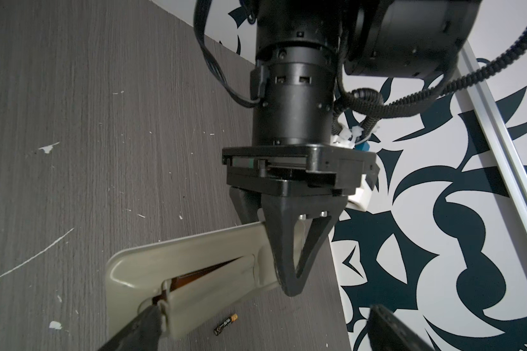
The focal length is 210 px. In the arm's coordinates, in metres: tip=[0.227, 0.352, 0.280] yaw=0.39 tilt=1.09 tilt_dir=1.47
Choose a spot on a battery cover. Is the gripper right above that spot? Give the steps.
Battery cover: at (213, 298)
Going straight down, the gripper lands at: (214, 313)
Error right in the picture ≈ -0.002 m
Error up in the picture ≈ 0.007 m
Picture right, in the arm's axes = (cos(yaw), sin(yaw)) = (cos(0.39), sin(0.39)) = (0.925, 0.380)
Picture up, in the arm's axes = (-sin(yaw), cos(yaw)) = (-0.380, 0.925)
Move = error right × picture right + error up × picture up = -0.002 × (0.925, 0.380) + 0.007 × (-0.380, 0.925) = (-0.005, 0.006) m
Target = tip + move = (0.227, 0.352) + (-0.005, 0.006) = (0.222, 0.358) m
Distance to move = √((-0.005)² + 0.006²) = 0.008 m
Lined up (within 0.02 m)? 0.008 < 0.02, so yes
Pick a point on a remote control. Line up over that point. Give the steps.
Remote control: at (186, 258)
Going straight down, the gripper lands at: (214, 313)
Error right in the picture ≈ -0.022 m
Error up in the picture ≈ 0.025 m
Picture right, in the arm's axes = (cos(yaw), sin(yaw)) = (cos(0.39), sin(0.39)) = (0.925, 0.380)
Picture up, in the arm's axes = (-sin(yaw), cos(yaw)) = (-0.380, 0.925)
Move = error right × picture right + error up × picture up = -0.022 × (0.925, 0.380) + 0.025 × (-0.380, 0.925) = (-0.030, 0.015) m
Target = tip + move = (0.227, 0.352) + (-0.030, 0.015) = (0.197, 0.367) m
Distance to move = √((-0.030)² + 0.015²) = 0.034 m
Lined up already (within 0.02 m)? 0.034 ≥ 0.02, so no
